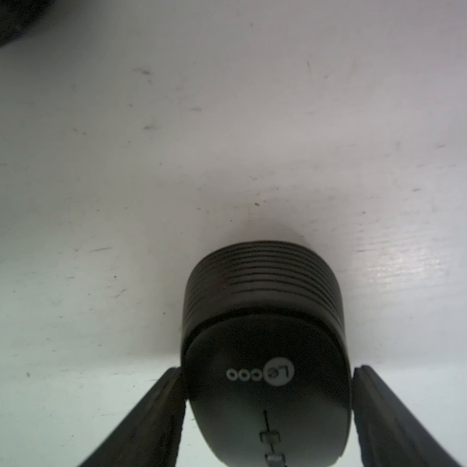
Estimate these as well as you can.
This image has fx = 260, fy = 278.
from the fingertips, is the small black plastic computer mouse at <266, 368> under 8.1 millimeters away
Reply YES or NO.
NO
